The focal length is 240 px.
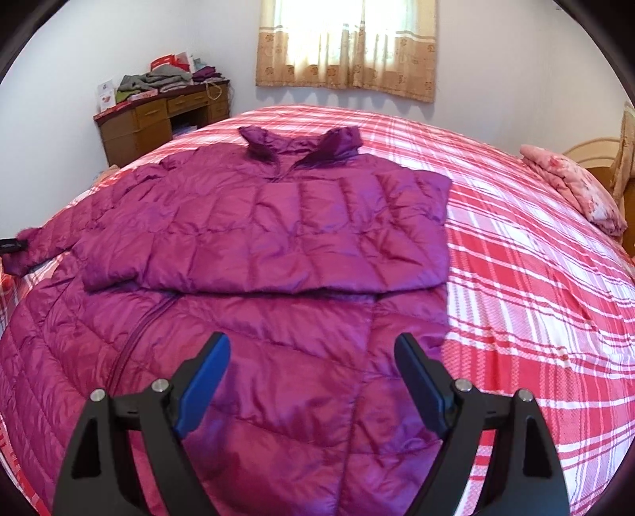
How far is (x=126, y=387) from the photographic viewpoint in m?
0.11

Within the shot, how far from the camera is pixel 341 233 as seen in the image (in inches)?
7.92

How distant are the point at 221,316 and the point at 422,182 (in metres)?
0.25

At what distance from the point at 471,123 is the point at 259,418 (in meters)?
2.27

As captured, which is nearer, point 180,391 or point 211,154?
point 180,391

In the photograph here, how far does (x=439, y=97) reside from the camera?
4.417 ft

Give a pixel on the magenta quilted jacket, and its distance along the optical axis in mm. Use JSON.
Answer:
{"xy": [278, 222], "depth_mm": 204}

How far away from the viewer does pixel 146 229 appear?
0.19 meters

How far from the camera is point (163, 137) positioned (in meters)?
1.26

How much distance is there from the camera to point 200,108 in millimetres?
1557

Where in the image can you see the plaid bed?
(536, 278)

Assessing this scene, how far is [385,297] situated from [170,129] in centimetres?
184.7

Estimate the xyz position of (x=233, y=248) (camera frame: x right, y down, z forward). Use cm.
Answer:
(-5.7, -1.8, 17.6)

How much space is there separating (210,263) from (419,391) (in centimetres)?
15.2

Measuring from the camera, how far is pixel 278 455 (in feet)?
0.32

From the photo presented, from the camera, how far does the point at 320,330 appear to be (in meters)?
0.15

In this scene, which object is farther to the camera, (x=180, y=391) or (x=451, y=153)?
(x=451, y=153)

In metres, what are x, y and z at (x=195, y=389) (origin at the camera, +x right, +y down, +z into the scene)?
(-0.041, 0.043, 0.072)

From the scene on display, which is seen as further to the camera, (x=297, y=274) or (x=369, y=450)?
(x=297, y=274)
